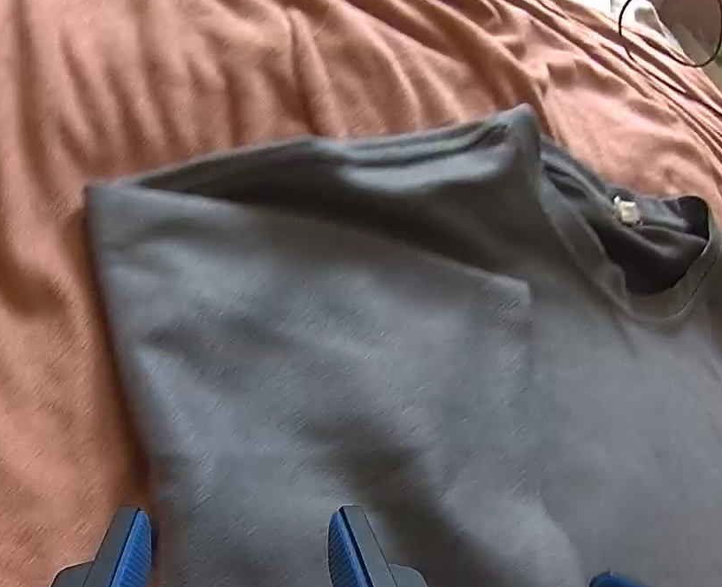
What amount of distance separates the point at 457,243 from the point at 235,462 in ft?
0.470

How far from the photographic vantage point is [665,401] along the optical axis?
10.47 inches

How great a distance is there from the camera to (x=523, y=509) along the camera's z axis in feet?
0.621

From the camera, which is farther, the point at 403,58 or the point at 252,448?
the point at 403,58

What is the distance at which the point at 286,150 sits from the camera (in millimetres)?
216

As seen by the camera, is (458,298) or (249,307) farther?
(458,298)

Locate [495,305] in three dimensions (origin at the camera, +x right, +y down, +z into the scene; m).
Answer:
(0.061, 0.004, 0.240)

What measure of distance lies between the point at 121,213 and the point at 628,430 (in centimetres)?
24.6

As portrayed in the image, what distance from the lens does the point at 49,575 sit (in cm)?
12.5

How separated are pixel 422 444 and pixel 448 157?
0.449ft

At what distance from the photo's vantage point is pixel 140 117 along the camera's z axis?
219mm

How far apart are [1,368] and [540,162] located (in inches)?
10.61

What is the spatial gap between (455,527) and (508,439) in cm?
4.5

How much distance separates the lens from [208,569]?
13.4 cm

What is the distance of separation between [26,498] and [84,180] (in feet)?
0.424

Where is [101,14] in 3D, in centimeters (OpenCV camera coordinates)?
(-12.7, -15.7, 24.3)

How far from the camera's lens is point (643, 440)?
0.241 m

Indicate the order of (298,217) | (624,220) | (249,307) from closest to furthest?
1. (249,307)
2. (298,217)
3. (624,220)

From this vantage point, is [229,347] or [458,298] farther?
[458,298]

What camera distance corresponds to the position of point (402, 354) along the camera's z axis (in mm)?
205

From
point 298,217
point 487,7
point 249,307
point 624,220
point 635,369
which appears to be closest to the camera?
point 249,307

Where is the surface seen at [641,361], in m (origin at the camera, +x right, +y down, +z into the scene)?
(0.157, 0.030, 0.274)

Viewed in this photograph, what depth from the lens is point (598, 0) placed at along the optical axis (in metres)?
0.656
